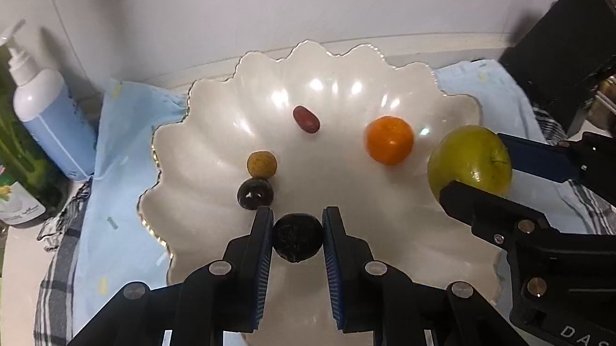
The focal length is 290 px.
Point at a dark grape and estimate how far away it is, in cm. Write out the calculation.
Pixel: (255, 193)
Edges: (237, 198), (272, 188)
Apparent size = √((272 - 237)² + (198 - 188)²) = 36 px
Physical size ≈ 2.9 cm
Distance = focal length · physical size / apparent size = 290 · 2.9 / 36 = 23.4 cm
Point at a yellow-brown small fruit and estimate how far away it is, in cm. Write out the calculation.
Pixel: (261, 164)
Edges: (246, 165), (277, 165)
Apparent size = 277 - 246 = 31 px
Physical size ≈ 2.6 cm
Distance = focal length · physical size / apparent size = 290 · 2.6 / 31 = 24.3 cm
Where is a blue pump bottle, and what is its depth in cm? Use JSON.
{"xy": [52, 114], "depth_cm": 18.3}
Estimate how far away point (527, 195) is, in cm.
23.0
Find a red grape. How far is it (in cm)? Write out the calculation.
Pixel: (306, 119)
Edges: (293, 110), (318, 130)
Apparent size = √((318 - 293)² + (130 - 110)²) = 32 px
Physical size ≈ 3.2 cm
Distance = focal length · physical size / apparent size = 290 · 3.2 / 32 = 29.0 cm
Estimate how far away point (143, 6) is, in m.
0.211
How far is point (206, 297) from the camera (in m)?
0.065
